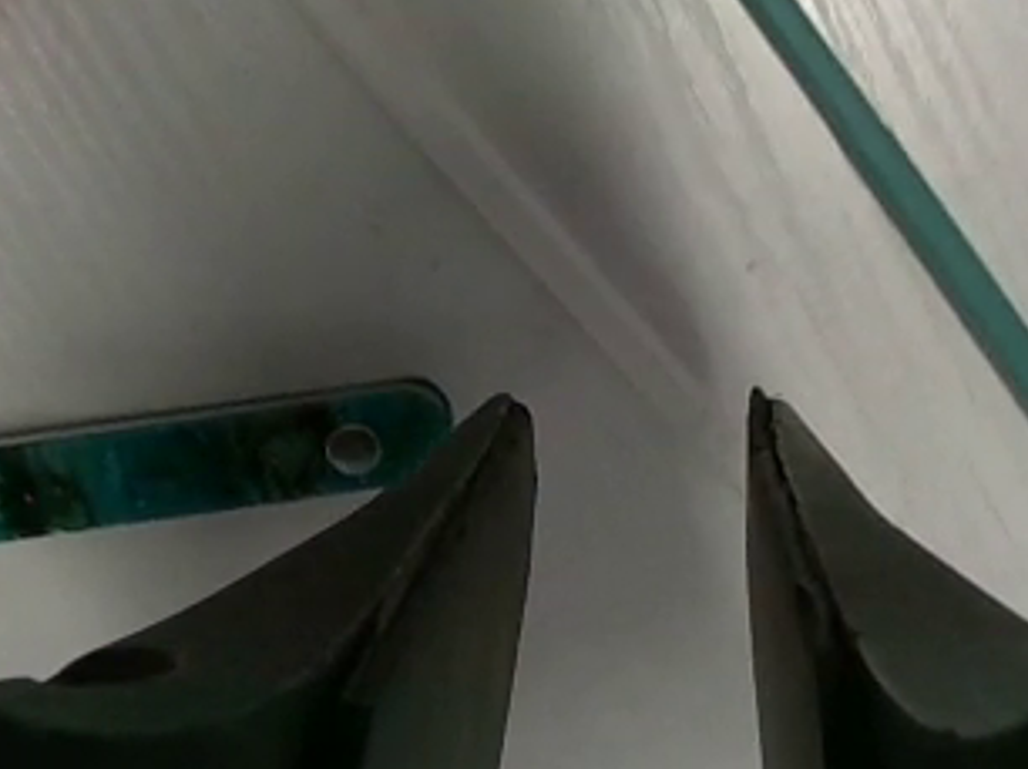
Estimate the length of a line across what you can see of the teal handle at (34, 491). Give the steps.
Physical size ~ 1.3 cm
Edge pixels: (26, 436), (41, 536)
Size in the image = sqrt((41 - 26)**2 + (536 - 436)**2) = 101 px
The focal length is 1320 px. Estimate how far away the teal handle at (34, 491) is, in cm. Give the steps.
Distance = focal length * physical size / size in the image = 1320 * 1.3 / 101 = 17.0 cm
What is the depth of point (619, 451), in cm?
17.7
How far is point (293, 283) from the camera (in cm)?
16.5
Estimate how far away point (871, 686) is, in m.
0.069
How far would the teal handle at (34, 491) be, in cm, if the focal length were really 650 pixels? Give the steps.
Distance = focal length * physical size / size in the image = 650 * 1.3 / 101 = 8.4 cm
